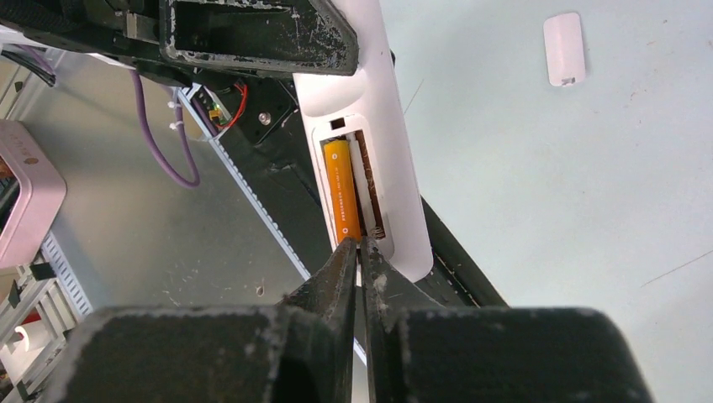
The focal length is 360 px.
depth offset the white battery cover at pixel <564, 48> relative to the remote at pixel <382, 92>	0.159m
distance from the point at <657, 74> to the remote at pixel <382, 92>	0.272m
estimated depth of the point at <631, 265>	0.293m
sensor-to-point at <62, 177> distance	0.560m
depth at the point at <557, 127>	0.309m
the point at <567, 292> z-depth	0.312m
the point at <80, 138> or the point at <657, 74> farther away	the point at <80, 138>
